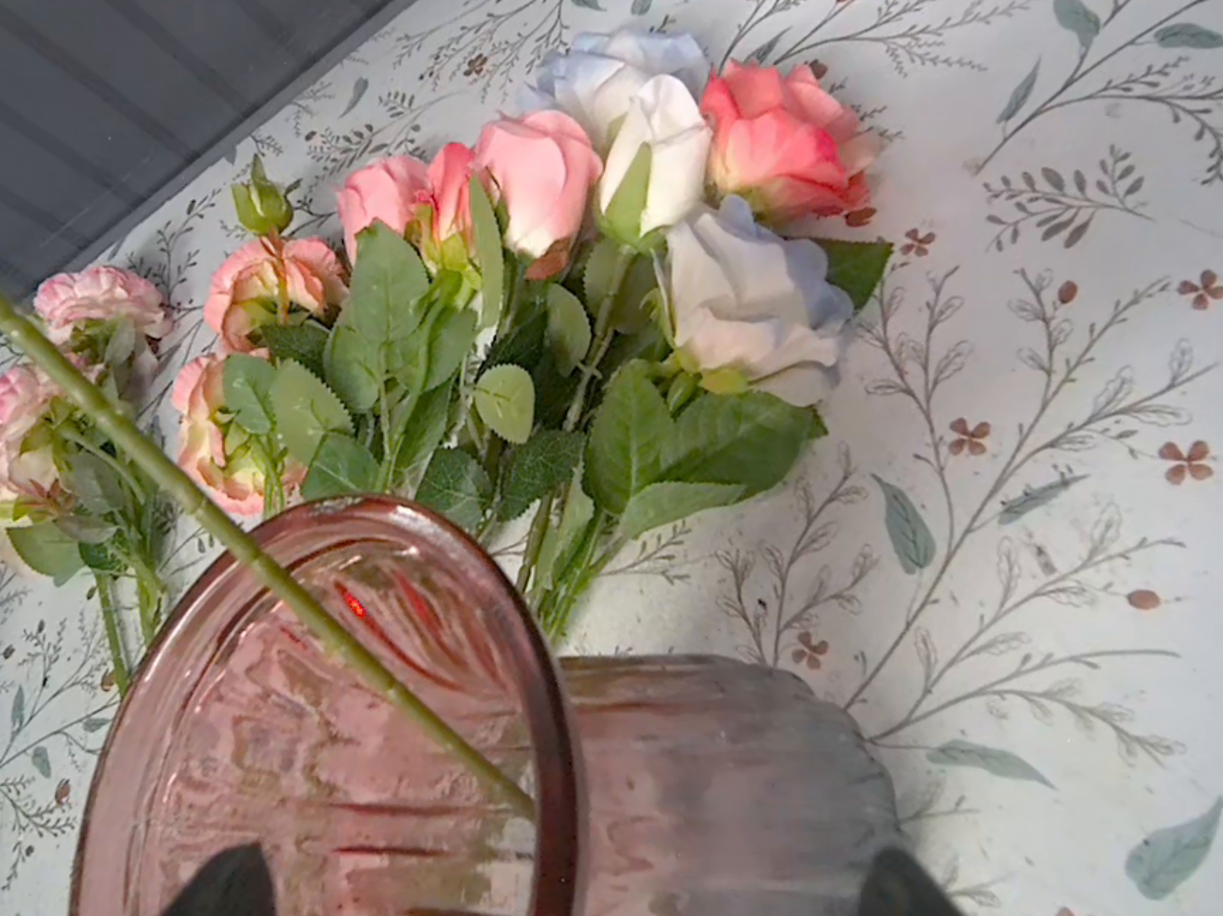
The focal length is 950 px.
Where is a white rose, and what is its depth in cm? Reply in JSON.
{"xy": [757, 314], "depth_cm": 32.8}
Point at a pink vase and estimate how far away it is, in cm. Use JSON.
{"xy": [700, 855], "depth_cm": 19.9}
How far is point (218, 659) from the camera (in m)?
0.174
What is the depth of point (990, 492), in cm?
31.6
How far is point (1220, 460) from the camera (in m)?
0.286
